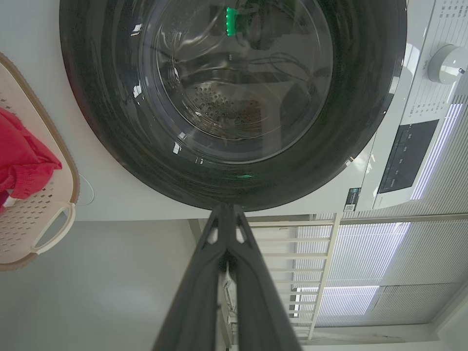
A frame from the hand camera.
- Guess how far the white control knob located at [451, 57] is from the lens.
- I'd estimate 13.2 in.
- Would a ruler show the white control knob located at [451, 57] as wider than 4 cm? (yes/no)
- yes
